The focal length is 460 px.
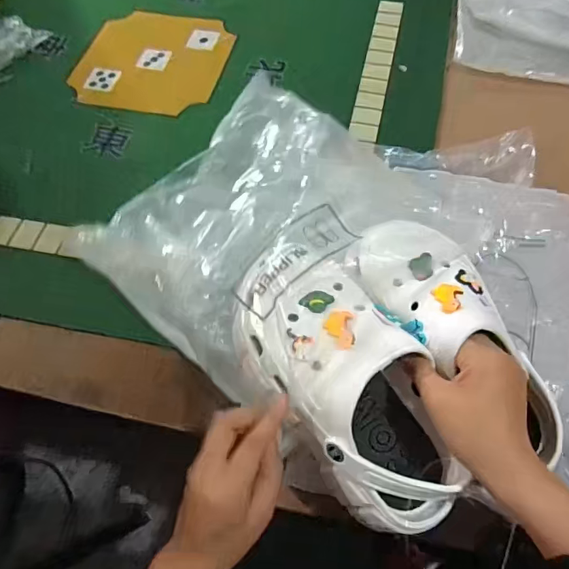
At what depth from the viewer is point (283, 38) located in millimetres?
736

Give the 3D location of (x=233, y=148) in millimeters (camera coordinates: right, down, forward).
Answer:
(-54, -152, 537)

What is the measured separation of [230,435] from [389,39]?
0.623 metres

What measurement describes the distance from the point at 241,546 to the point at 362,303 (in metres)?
0.201

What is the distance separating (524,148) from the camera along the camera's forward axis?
0.544 meters

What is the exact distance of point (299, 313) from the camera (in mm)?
352

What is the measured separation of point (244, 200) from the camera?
0.496 meters

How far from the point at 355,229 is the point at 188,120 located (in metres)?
0.372

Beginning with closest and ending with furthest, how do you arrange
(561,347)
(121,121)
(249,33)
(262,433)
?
(262,433) < (561,347) < (121,121) < (249,33)

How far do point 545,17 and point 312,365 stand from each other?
656 mm

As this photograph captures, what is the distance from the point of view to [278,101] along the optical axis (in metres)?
0.549

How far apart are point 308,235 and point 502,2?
0.557 metres

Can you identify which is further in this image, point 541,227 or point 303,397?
point 541,227

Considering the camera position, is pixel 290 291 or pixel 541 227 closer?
pixel 290 291

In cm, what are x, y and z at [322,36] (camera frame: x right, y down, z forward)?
(6.4, -38.1, 72.8)

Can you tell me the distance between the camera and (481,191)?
1.694 ft

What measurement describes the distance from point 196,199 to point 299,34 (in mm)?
396

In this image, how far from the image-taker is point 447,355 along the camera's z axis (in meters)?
0.325

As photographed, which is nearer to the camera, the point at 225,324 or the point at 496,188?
the point at 225,324

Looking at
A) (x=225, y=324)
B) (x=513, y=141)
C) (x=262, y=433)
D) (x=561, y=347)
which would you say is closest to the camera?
(x=262, y=433)

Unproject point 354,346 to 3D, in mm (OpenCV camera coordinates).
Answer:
(54, 47, 333)

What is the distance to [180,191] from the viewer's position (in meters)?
0.509

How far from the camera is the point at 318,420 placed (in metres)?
0.330
